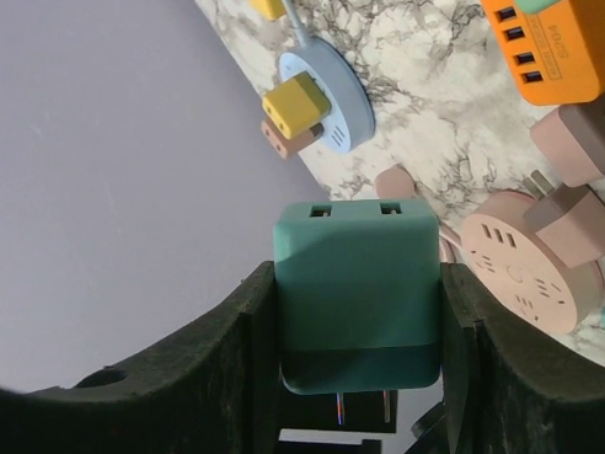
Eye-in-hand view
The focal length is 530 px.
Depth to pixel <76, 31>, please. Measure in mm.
742 mm.
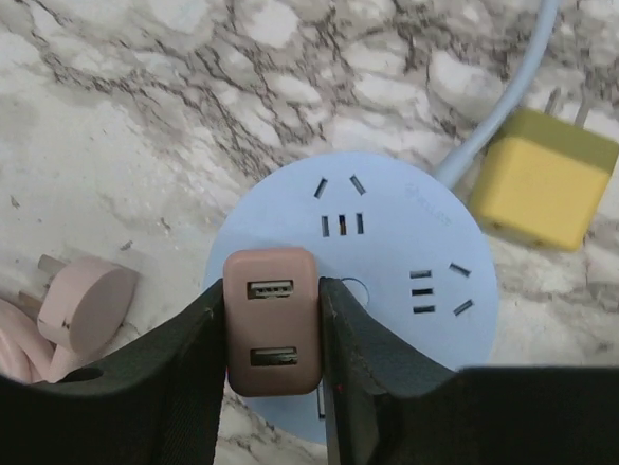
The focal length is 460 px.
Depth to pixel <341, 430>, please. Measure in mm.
92 mm.
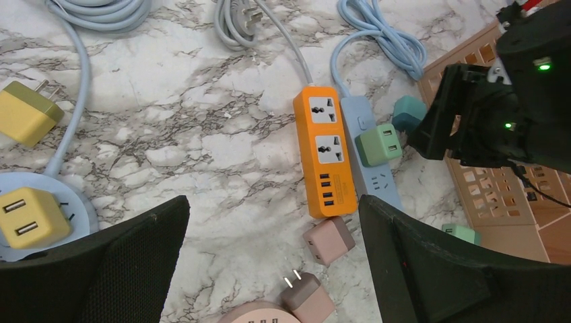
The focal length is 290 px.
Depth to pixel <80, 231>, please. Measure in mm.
248 mm.
